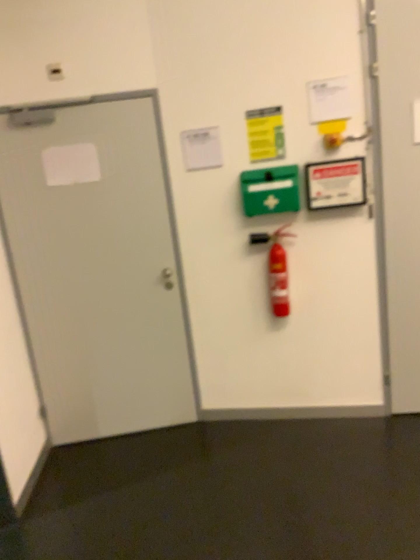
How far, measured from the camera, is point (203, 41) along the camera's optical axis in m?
2.54

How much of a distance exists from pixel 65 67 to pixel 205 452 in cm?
228

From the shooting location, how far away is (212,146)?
105 inches

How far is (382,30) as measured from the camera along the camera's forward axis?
2.42 metres

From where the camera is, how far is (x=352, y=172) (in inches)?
101

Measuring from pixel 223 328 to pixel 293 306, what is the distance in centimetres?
44

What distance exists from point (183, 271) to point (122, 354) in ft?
2.10

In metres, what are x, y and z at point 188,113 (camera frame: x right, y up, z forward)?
(-0.12, 0.89, 2.64)

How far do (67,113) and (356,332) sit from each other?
2057 mm

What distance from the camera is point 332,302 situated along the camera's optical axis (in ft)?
9.12

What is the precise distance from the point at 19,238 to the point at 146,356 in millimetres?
1021

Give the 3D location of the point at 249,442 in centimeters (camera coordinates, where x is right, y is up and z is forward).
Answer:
(24, -99, 279)

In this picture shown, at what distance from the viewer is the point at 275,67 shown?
253 cm

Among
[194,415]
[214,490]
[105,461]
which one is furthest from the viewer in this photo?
[194,415]

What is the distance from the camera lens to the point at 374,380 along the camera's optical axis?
2861mm

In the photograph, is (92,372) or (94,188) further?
(92,372)

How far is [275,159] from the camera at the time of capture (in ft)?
8.67

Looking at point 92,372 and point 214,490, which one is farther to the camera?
point 92,372

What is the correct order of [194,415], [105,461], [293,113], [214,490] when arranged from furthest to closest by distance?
[194,415] → [105,461] → [293,113] → [214,490]

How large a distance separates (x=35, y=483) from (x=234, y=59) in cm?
256

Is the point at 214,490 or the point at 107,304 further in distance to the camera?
the point at 107,304

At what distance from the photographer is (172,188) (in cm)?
274

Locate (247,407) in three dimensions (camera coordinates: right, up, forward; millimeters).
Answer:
(243, -847, 3027)
